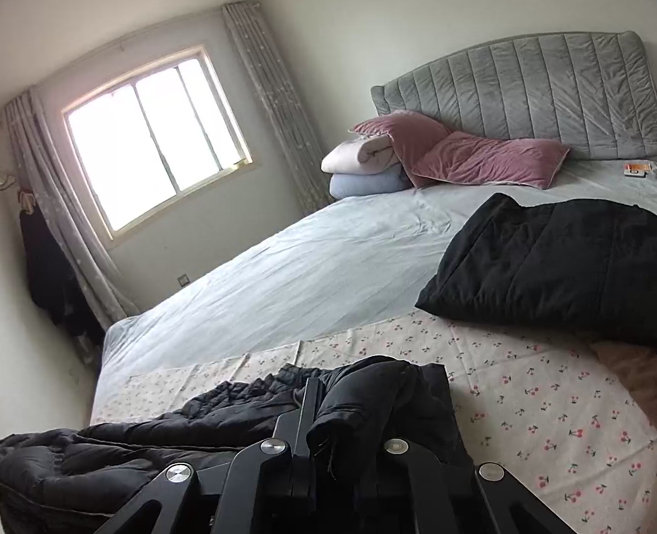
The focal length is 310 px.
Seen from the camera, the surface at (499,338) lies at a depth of 40 centimeters.
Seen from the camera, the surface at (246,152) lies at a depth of 261 centimeters.
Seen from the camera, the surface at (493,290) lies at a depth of 41 centimeters.
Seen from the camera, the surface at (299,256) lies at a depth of 112 centimeters.
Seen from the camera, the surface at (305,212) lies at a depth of 282 centimeters.
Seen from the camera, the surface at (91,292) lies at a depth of 172 centimeters.
